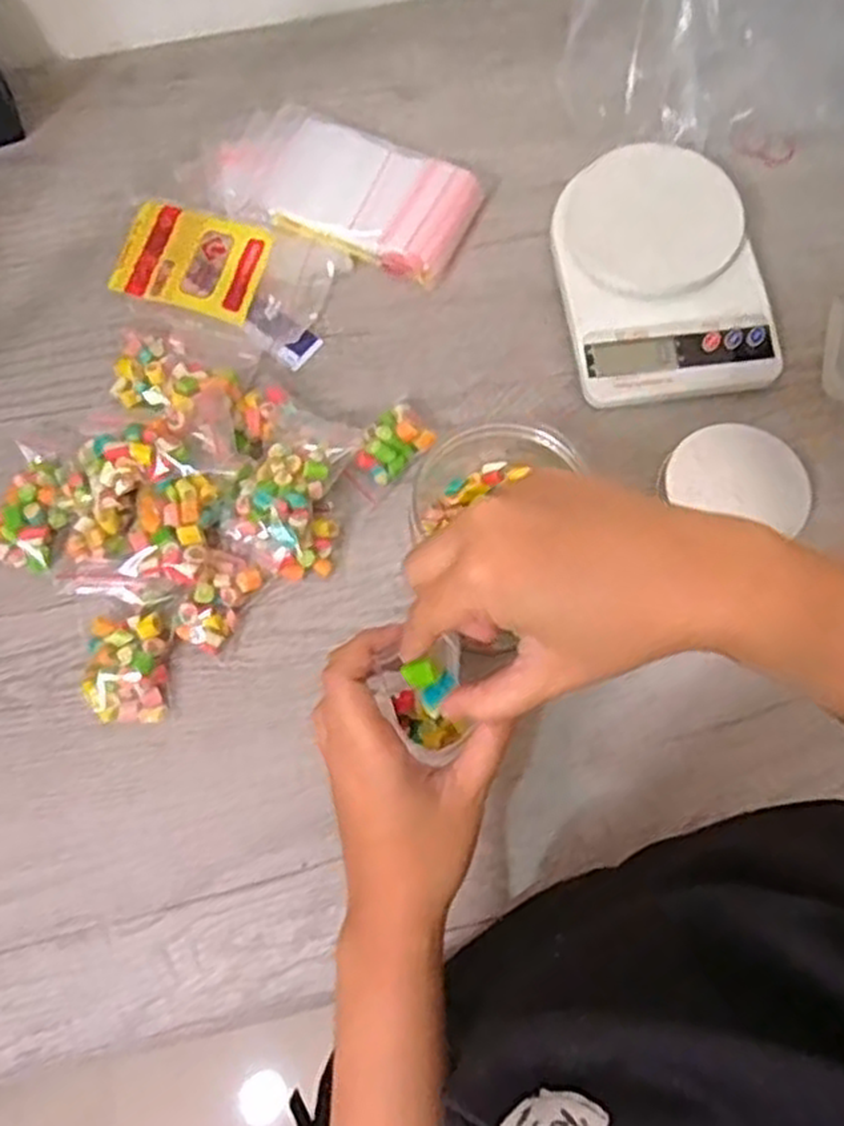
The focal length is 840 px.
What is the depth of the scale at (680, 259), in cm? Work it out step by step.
Edges: (633, 143), (689, 397)
Real size ≈ 17.2 cm
Size in pixels = √((689 - 633)² + (397 - 143)²) = 260 px
Distance = focal length × real size / size in pixels = 840 × 17.2 / 260 = 55.6 cm
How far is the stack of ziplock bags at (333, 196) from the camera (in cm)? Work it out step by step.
Edges: (222, 144), (465, 235)
Real size ≈ 18.5 cm
Size in pixels = √((465 - 222)² + (235 - 144)²) = 259 px
Distance = focal length × real size / size in pixels = 840 × 18.5 / 259 = 60.0 cm
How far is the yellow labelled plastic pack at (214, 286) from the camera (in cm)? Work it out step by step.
Edges: (116, 260), (322, 345)
Real size ≈ 15.1 cm
Size in pixels = √((322 - 116)² + (345 - 260)²) = 223 px
Distance = focal length × real size / size in pixels = 840 × 15.1 / 223 = 56.9 cm
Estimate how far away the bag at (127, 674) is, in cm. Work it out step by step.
Edges: (143, 609), (143, 724)
Real size ≈ 6.5 cm
Size in pixels = 724 - 609 = 115 px
Distance = focal length × real size / size in pixels = 840 × 6.5 / 115 = 47.5 cm
